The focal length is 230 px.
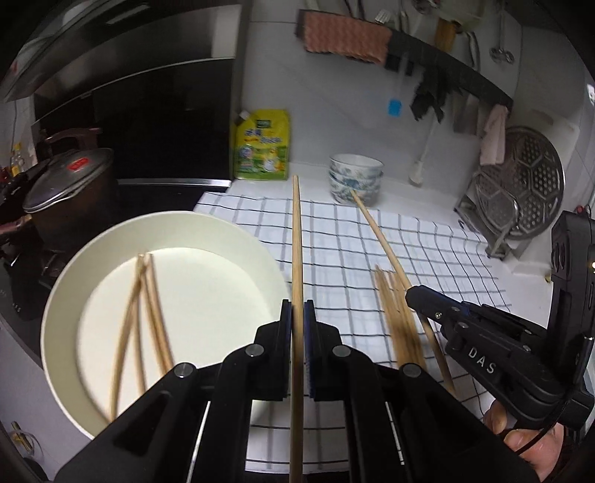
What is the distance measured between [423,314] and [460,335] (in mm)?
57

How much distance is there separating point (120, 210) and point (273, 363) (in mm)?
387

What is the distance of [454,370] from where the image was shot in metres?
0.229

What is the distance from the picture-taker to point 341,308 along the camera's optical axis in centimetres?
29.6

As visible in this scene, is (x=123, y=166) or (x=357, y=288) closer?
(x=357, y=288)

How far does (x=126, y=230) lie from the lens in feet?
0.817

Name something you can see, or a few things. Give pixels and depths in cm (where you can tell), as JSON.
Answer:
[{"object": "wooden chopstick", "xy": [296, 238]}, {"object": "yellow-green refill pouch", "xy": [262, 147], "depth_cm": 50.0}, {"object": "large white bowl", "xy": [123, 230], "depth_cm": 24.6}, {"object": "metal steamer rack", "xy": [528, 193]}, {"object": "lidded pot", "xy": [69, 186]}]

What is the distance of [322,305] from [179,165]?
0.456 m

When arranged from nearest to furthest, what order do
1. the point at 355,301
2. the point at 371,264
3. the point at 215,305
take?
the point at 215,305 < the point at 355,301 < the point at 371,264

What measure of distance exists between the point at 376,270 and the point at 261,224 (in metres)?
0.213

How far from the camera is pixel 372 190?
0.451 m

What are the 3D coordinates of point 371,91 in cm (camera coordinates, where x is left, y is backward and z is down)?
(-17.2, -41.7, -36.8)

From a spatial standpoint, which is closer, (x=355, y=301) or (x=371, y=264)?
(x=355, y=301)

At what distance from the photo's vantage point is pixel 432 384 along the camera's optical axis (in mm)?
57

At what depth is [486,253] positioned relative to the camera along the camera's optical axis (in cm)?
45.3

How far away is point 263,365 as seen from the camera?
0.076m

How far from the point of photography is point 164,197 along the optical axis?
0.446m

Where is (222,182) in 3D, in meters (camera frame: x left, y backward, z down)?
(0.176, -0.501, -0.157)
